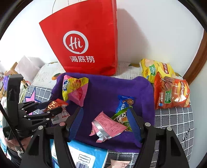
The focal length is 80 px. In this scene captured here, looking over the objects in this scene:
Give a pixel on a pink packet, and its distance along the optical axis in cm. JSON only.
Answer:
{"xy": [108, 127], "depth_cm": 15.5}

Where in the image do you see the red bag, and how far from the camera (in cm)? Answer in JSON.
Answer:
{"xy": [84, 38], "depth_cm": 17.6}

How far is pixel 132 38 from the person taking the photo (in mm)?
260

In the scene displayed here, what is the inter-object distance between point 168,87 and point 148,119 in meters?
0.12

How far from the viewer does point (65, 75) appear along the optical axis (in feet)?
0.89

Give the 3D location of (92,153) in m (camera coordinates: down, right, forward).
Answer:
(0.139, -0.027, 0.123)

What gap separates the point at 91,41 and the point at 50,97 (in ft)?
0.76

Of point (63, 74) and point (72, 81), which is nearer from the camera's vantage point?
point (72, 81)

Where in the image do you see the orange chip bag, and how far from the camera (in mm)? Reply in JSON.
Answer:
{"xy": [172, 93], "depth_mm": 190}

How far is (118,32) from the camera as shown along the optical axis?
24.9 centimetres

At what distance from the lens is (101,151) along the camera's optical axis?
12.8 cm

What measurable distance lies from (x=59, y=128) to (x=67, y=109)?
0.20 meters

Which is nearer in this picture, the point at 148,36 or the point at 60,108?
the point at 60,108

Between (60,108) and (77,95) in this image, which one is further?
(77,95)

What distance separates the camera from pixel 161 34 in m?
0.20

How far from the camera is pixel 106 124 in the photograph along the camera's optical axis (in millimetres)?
160

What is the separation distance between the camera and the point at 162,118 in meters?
0.19

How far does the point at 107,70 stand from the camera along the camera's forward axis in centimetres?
27.7

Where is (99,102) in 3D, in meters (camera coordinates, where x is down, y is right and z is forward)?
(0.047, -0.018, 0.248)

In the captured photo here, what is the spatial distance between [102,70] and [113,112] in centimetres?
14.7
